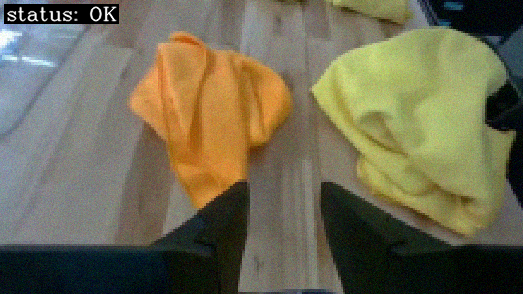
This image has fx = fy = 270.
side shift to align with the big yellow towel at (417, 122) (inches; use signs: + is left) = -5
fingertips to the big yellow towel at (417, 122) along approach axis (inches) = 5
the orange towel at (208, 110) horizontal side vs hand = left
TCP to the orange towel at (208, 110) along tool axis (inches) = 6
